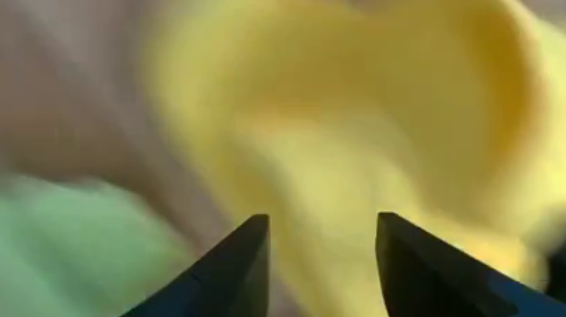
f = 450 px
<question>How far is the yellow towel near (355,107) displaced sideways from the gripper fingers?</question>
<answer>Right 1.9 centimeters</answer>
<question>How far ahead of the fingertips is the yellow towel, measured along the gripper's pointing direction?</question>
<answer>8.3 centimeters</answer>
